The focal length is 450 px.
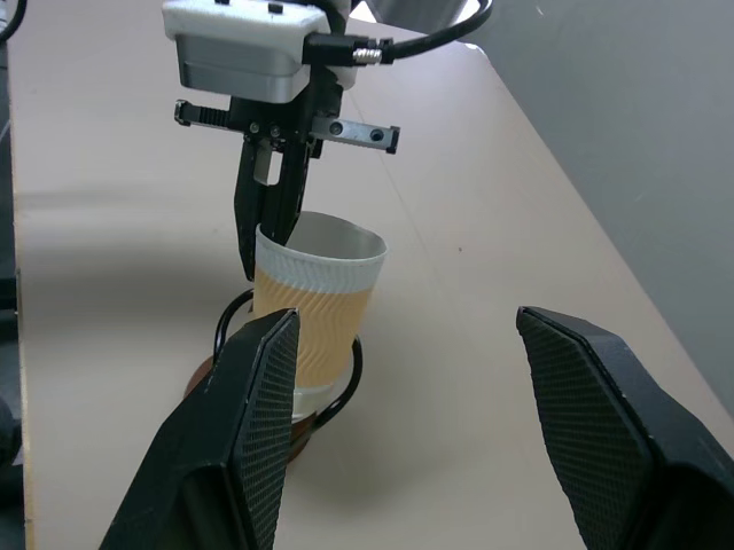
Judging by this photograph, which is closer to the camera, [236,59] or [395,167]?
[236,59]

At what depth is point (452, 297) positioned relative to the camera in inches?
20.78

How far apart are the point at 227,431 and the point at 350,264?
0.17 metres

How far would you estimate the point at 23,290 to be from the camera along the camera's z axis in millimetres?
343

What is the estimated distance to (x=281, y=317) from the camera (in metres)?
0.09

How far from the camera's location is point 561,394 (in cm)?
8.2

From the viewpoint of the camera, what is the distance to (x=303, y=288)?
233mm

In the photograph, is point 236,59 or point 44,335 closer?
point 236,59

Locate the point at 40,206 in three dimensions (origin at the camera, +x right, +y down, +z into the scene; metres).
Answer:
(-0.274, -0.059, 0.384)

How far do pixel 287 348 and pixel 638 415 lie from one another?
60 millimetres

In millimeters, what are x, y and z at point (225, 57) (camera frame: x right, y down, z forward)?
(-45, -73, 150)

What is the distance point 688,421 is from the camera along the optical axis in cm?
6.2

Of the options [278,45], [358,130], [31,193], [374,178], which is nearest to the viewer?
[278,45]

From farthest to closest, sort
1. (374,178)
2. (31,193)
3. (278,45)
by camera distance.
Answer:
(374,178) > (31,193) > (278,45)

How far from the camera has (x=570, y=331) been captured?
81 millimetres

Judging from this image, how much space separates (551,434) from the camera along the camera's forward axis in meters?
0.09

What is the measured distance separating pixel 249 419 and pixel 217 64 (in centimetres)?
13.0

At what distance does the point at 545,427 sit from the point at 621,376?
1.02 inches

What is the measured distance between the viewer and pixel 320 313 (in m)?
0.24

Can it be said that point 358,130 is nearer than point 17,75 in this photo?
Yes

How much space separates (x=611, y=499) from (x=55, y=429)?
351 millimetres

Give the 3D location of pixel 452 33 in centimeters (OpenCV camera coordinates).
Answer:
(4.1, -10.6, 19.7)

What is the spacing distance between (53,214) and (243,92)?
1.046 ft
